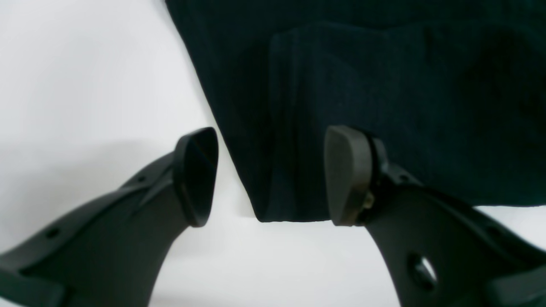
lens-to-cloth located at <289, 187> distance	17 cm.
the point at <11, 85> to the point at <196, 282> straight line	26 cm.
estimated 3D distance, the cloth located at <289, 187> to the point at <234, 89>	9 cm.
